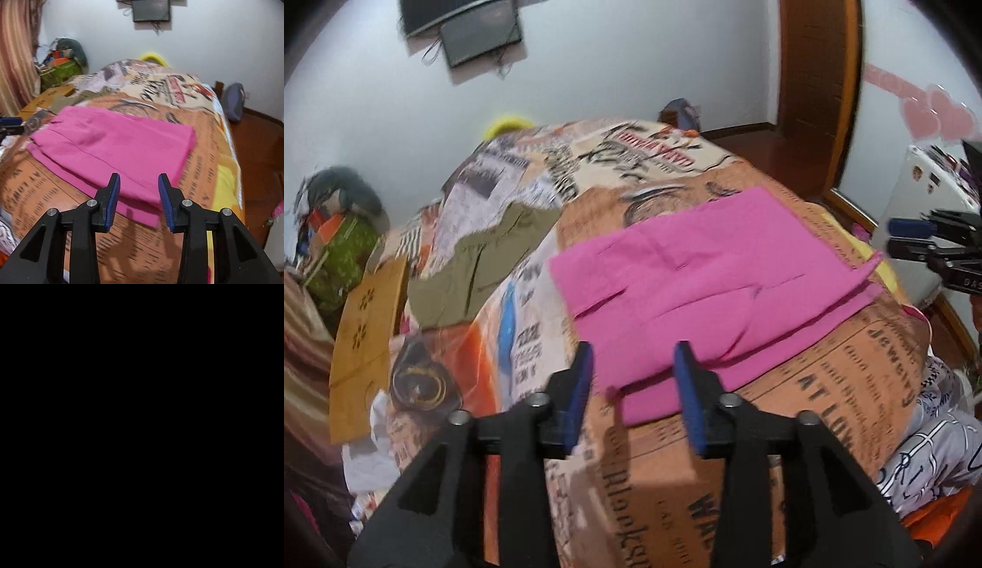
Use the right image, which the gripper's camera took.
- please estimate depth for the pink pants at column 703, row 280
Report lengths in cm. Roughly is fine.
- That's 21 centimeters.
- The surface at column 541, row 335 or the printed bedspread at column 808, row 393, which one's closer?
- The printed bedspread at column 808, row 393 is in front.
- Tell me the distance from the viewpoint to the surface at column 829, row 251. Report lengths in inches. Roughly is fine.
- That's 11 inches.
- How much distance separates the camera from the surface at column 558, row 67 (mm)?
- That's 1067 millimeters.
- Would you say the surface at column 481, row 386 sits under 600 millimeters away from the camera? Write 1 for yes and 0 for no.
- 1
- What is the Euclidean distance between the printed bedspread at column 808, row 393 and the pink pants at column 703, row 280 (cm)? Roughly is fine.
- 12 centimeters or so.
